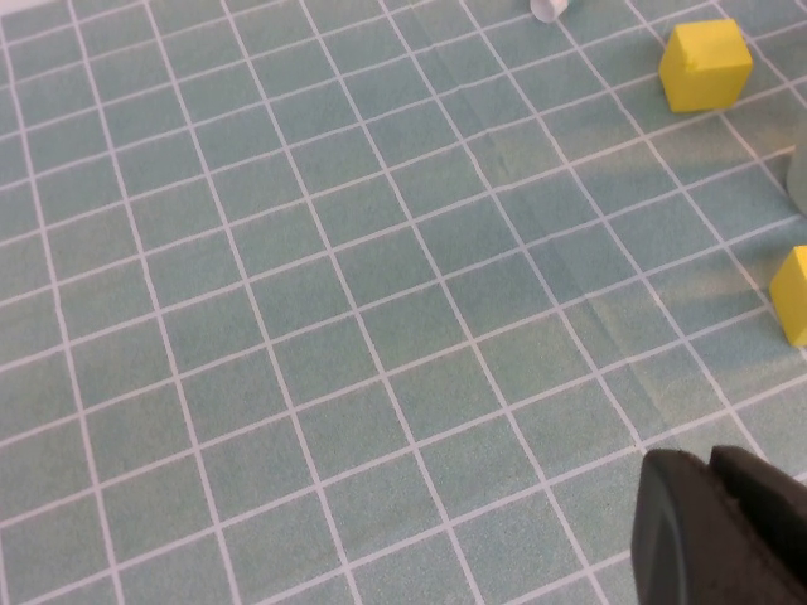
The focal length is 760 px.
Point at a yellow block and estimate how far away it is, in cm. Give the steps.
Location: (704, 69)
Endpoints: (659, 71), (752, 60)
Apparent size = sqrt((752 - 659)^2 + (71 - 60)^2) = 94 px
True size ≈ 5.2 cm
Depth = focal length * true size / apparent size = 760 * 5.2 / 94 = 42.0 cm
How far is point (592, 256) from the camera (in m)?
0.403
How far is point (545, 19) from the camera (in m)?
0.486
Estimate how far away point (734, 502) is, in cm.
9.6
